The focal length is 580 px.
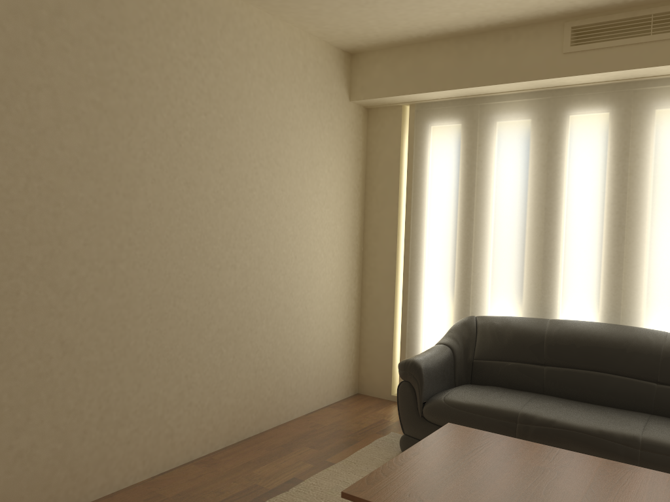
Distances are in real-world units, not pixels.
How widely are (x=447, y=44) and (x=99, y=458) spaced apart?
370cm

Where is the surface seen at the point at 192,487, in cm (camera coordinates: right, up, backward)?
(-82, -135, -332)

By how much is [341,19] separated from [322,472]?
3076mm

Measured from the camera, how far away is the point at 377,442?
4108 mm

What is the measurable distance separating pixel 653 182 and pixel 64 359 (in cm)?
382

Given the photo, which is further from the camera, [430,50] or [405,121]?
[405,121]

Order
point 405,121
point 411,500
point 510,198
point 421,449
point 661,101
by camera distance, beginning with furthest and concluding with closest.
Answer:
point 405,121
point 510,198
point 661,101
point 421,449
point 411,500

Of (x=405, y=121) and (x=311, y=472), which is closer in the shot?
(x=311, y=472)

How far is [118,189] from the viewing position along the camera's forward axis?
3.15 m

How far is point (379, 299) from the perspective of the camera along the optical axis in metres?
5.19

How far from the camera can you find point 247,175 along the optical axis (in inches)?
157

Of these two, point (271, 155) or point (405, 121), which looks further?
point (405, 121)

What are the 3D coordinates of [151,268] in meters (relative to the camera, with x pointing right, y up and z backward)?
(-1.06, -0.10, -3.36)

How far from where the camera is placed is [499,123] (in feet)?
14.9

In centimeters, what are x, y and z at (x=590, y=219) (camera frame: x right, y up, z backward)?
(184, 22, -417)

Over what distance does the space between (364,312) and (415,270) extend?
0.65m

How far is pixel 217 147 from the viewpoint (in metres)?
3.74

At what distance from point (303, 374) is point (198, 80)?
2.37 m

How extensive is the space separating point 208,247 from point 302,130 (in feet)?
4.27

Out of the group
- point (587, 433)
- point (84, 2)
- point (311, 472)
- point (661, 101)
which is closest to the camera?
point (84, 2)

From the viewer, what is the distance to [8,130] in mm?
2665

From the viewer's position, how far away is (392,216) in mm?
5098

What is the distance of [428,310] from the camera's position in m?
4.90
